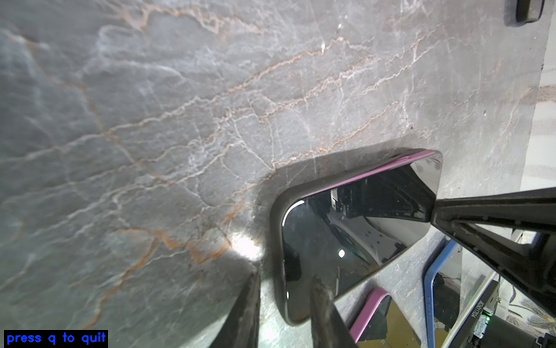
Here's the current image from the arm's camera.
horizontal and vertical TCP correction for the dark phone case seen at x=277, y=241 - 0.2 cm to the left; 1.9 cm up
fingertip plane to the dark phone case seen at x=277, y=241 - 0.8 cm
